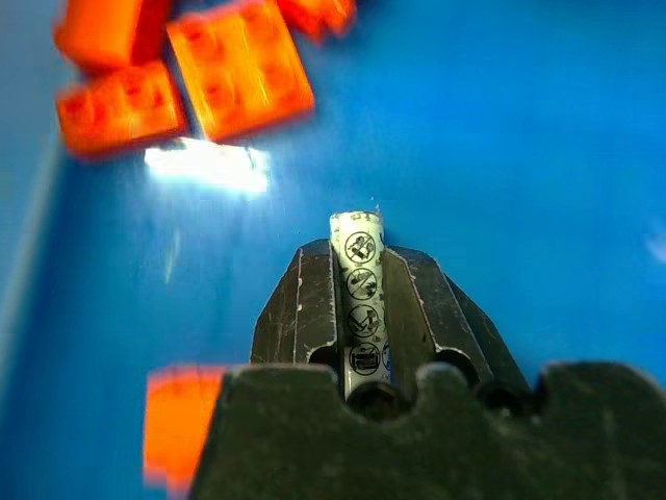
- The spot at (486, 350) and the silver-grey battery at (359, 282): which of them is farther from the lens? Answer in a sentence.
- Between the spot at (486, 350) and the silver-grey battery at (359, 282), the more distant from the lens is the silver-grey battery at (359, 282).
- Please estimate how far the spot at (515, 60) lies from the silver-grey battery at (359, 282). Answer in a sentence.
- The vector from the spot at (515, 60) to the silver-grey battery at (359, 282) has a length of 7.9 cm.
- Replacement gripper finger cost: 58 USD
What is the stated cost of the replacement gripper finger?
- 58 USD
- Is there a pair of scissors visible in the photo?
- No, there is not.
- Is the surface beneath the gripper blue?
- Yes, the surface beneath the gripper is blue.
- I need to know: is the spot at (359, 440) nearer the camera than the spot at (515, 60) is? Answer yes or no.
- yes
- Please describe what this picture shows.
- The picture shows a dark gripper holding a pale cylindrical object printed with circular symbols, above a blue surface with several orange-red toy bricks.
